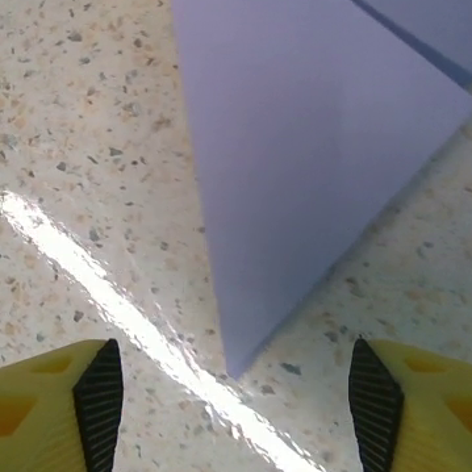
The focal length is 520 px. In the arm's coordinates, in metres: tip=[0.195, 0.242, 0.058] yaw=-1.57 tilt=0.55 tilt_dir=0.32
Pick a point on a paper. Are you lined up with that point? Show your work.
Paper: at (318, 113)
Spot straight below the gripper: (268, 309)
Gap right in the image ≈ 0.015 m
Gap up in the image ≈ 0.054 m
Image right, in the arm's axes = (cos(yaw), sin(yaw)) = (cos(-1.57), sin(-1.57)) = (0.001, -1.000)
Image up, in the arm's axes = (-sin(yaw), cos(yaw)) = (1.000, 0.001)
Move = gap right × image right + gap up × image up = 0.015 × (0.001, -1.000) + 0.054 × (1.000, 0.001) = (0.054, -0.015) m
New position = tip + move = (0.195, 0.242) + (0.054, -0.015) = (0.249, 0.227) m
Distance to move = √(0.054² + (-0.015)²) = 0.056 m
Lined up (within 0.02 m)? 0.056 ≥ 0.02, so no
